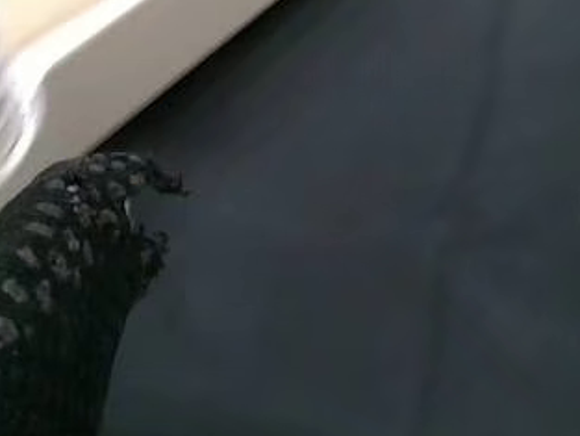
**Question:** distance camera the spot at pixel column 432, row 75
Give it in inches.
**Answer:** 8.3 in.

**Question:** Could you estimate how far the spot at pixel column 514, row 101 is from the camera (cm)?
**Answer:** 20.6 cm.

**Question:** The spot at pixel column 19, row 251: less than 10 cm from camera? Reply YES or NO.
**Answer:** YES.

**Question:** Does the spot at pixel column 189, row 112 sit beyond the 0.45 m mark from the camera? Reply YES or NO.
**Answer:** NO.

